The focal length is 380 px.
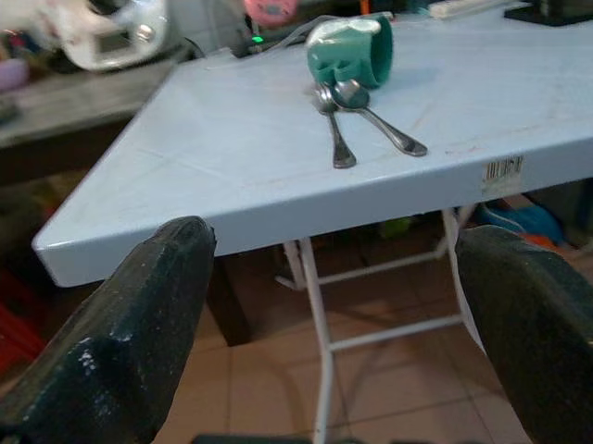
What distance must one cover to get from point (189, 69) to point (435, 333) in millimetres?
878

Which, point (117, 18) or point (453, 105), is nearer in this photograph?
point (453, 105)

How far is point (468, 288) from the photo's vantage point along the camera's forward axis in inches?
3.81

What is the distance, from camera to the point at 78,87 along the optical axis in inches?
34.99

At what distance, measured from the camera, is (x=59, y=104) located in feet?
2.531

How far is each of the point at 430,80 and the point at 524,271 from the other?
0.428 metres

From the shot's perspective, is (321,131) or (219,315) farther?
(219,315)

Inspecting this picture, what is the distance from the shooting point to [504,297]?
0.079 metres

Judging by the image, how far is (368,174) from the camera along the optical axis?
0.936ft

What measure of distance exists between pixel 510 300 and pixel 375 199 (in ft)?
0.681

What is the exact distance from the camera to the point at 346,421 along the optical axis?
0.851 m

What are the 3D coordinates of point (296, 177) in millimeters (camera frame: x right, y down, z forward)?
(1, -32, 305)

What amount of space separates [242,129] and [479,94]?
0.253 metres

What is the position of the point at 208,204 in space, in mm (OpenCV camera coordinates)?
(-69, -9, 294)

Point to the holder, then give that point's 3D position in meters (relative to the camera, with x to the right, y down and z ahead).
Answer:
(351,51), at (0.063, -0.188, 0.426)

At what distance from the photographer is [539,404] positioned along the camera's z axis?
0.227 ft

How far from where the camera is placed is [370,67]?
424 mm

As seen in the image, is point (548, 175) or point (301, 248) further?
point (301, 248)
